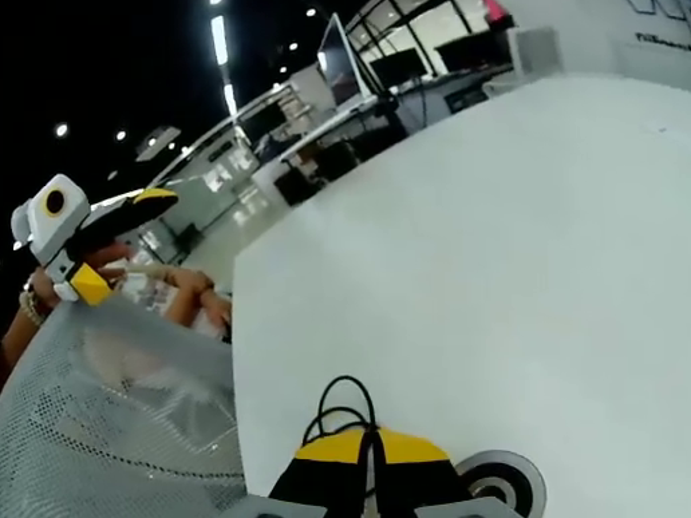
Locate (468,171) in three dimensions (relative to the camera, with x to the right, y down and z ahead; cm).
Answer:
(14.2, -10.7, 30.4)

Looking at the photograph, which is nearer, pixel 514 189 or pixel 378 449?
pixel 378 449

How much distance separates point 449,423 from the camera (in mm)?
109

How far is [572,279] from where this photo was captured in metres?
0.127

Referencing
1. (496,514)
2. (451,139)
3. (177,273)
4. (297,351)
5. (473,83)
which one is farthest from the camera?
(473,83)

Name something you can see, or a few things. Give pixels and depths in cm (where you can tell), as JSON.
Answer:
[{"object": "rubber ring", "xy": [340, 403]}, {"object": "wheel", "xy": [501, 482], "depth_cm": 6.2}]

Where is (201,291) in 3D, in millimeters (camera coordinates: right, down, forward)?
(-434, 86, 771)

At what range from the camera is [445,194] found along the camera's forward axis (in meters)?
0.285

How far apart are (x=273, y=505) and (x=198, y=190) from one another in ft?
17.779

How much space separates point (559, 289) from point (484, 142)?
0.310m

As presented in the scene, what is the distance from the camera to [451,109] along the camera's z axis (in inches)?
66.52

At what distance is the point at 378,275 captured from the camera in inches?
9.17

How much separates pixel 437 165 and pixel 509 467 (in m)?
0.372

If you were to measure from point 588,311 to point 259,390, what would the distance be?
0.755 ft

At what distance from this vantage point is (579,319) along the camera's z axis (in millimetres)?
108

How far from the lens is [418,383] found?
0.447 ft

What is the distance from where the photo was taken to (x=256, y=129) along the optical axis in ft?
10.457

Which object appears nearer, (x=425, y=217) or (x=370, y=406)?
(x=370, y=406)
